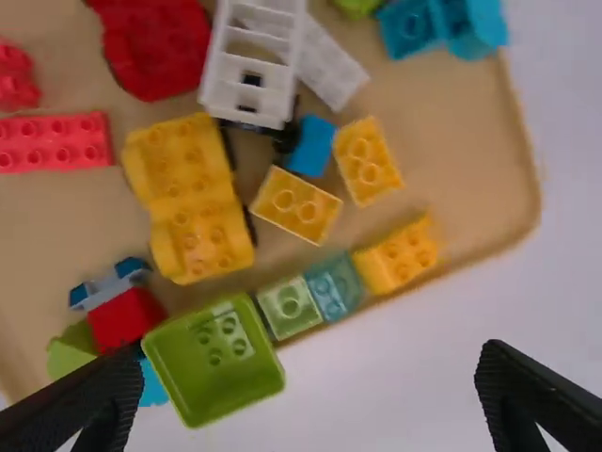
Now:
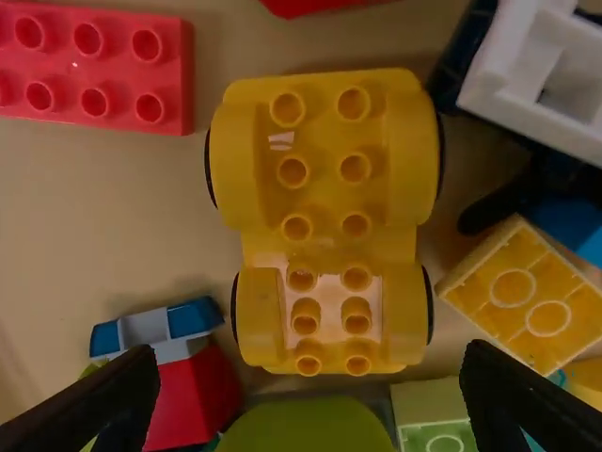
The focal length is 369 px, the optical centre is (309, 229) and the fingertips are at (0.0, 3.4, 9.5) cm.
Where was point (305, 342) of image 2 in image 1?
[193, 258]
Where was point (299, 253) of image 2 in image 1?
[177, 207]
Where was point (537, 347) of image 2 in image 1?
[309, 229]
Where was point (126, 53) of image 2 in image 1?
[77, 131]
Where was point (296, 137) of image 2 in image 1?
[161, 150]
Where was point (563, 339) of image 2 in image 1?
[319, 221]
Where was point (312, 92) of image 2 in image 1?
[165, 129]
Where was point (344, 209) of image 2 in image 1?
[192, 179]
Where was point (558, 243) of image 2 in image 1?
[295, 172]
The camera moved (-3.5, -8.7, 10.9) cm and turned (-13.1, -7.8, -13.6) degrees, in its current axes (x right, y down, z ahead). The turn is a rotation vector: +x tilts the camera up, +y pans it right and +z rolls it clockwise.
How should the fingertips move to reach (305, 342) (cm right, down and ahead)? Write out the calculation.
Match in image 1: (193, 258)
Lens distortion: small
Corrected for the turn = (193, 258) rotated by (13.1, 7.8, 13.6) degrees = (251, 152)
Disparity in y = 152 - 342 = -190 px
Pixels from centre = 152 - 229 = -77 px
Depth = (focal length * move down - pixels from centre * move ahead) / disparity = (369 * (-8.7) - (-77) * 10.9) / (-190) = (-3210.3 - (-839.3)) / (-190) = -2371 / (-190) = 12.5 cm
Right of the camera = (x - centre x) * depth / focal length = (305 - 309) * 12.5 / 369 = -0.1 cm
Down from the camera = (y - centre y) * depth / focal length = (342 - 229) * 12.5 / 369 = 3.8 cm
From the fingertips = (right, down, depth) - fingertips = (-0.1, 3.8, 12.5) - (0.0, 3.4, 9.5) = (-0.1, 0.4, 3.0) cm
Is that point where the fingertips would close? no
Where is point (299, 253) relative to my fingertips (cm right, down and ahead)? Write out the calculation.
Match in image 1: (177, 207)
Lens distortion: small
Corrected for the turn = (177, 207) rotated by (13.1, 7.8, 13.6) degrees = (245, 97)
Disparity in y = 97 - 253 = -156 px
Pixels from centre = 97 - 229 = -132 px
Depth = (focal length * move down - pixels from centre * move ahead) / disparity = (369 * (-8.7) - (-132) * 10.9) / (-156) = (-3210.3 - (-1438.8)) / (-156) = -1771.5 / (-156) = 11.4 cm
Right of the camera = (x - centre x) * depth / focal length = (299 - 309) * 11.4 / 369 = -0.3 cm
Down from the camera = (y - centre y) * depth / focal length = (253 - 229) * 11.4 / 369 = 0.7 cm
From the fingertips = (right, down, depth) - fingertips = (-0.3, 0.7, 11.4) - (0.0, 3.4, 9.5) = (-0.3, -2.7, 1.9) cm
Is that point where the fingertips would close? no
